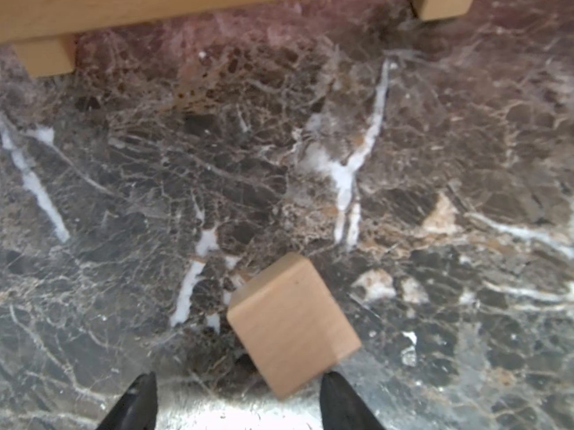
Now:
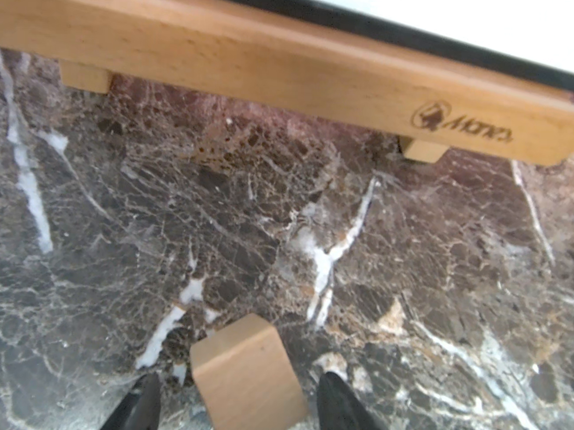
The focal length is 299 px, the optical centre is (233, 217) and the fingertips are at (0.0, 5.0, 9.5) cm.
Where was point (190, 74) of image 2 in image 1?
[112, 7]
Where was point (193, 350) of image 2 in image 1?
[217, 298]
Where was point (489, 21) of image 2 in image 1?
out of view
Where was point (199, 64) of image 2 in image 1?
out of view
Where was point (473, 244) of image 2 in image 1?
[538, 99]
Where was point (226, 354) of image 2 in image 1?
[257, 295]
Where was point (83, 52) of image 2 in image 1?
[4, 26]
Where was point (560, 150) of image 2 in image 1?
out of view
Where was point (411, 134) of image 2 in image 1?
out of view
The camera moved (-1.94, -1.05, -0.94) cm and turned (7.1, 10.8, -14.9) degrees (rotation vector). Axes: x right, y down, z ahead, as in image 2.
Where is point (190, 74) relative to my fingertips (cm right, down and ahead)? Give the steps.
Match in image 1: (112, 7)
Lens distortion: small
Corrected for the turn = (112, 7) rotated by (-7.1, -10.8, 14.9) degrees = (110, 14)
Disparity in x = 110 - 190 = -80 px
Pixels from centre = 110 - 233 = -123 px
Depth = (focal length × move right - pixels from centre × move ahead) / disparity = (299 × (-1.94) - (-123) × (-0.94)) / (-80) = (-580.06 - 115.62) / (-80) = -695.68 / (-80) = 8.7 cm
Right of the camera ≈ -1.2 cm
Down from the camera ≈ -3.9 cm
From the fingertips = (right, down, depth) - fingertips = (-1.2, -3.9, 8.7) - (0.0, 5.0, 9.5) = (-1.2, -8.9, -0.8) cm
Between the fingers? no
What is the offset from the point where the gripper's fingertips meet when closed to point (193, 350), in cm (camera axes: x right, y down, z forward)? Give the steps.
Match in image 1: (217, 298)
Lens distortion: small
Corrected for the turn = (217, 298) rotated by (-7.1, -10.8, 14.9) degrees = (131, 328)
Disparity in x = 131 - 193 = -62 px
Pixels from centre = 131 - 233 = -102 px
Depth = (focal length × move right - pixels from centre × move ahead) / disparity = (299 × (-1.94) - (-102) × (-0.94)) / (-62) = (-580.06 - 95.88) / (-62) = -675.94 / (-62) = 10.9 cm
Right of the camera ≈ -1.5 cm
Down from the camera ≈ 4.6 cm
From the fingertips = (right, down, depth) - fingertips = (-1.5, 4.6, 10.9) - (0.0, 5.0, 9.5) = (-1.5, -0.4, 1.4) cm
Between the fingers? maybe
